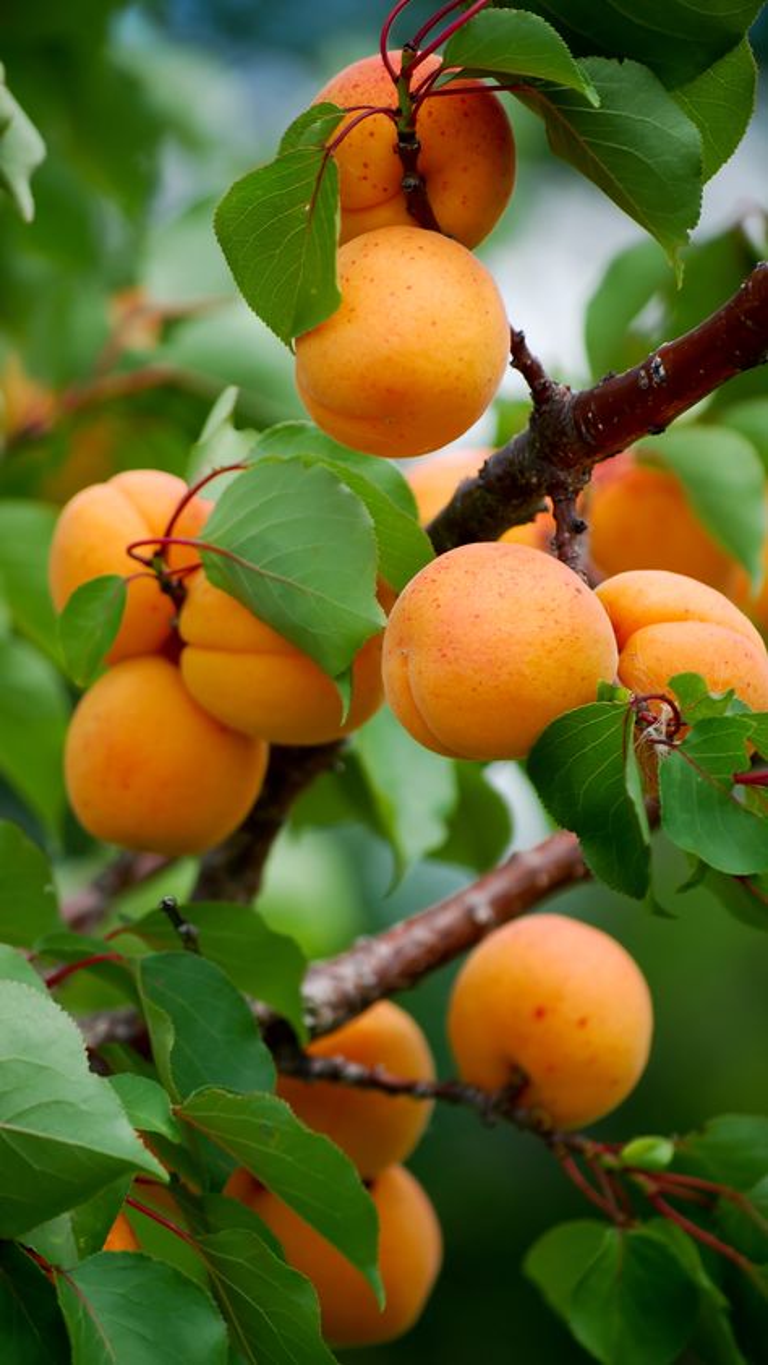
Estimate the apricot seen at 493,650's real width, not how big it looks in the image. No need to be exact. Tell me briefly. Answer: Looks like 5 cm.
